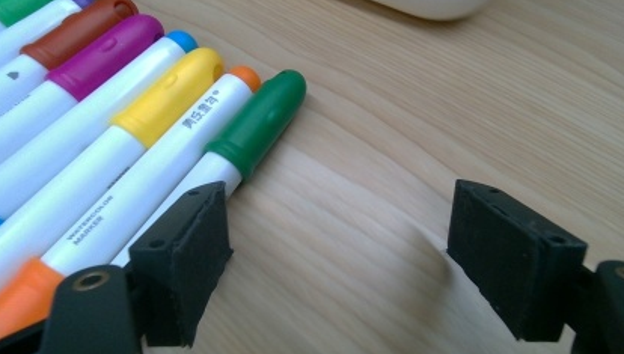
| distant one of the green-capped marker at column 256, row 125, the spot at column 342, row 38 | the spot at column 342, row 38 |
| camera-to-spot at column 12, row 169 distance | 3.8in |
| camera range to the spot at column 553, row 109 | 5.7in |
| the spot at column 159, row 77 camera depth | 4.7in |
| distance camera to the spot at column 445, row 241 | 4.4in |
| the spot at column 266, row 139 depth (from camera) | 4.5in |
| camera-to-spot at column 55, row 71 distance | 4.5in |
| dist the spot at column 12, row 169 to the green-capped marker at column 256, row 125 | 2.9in |
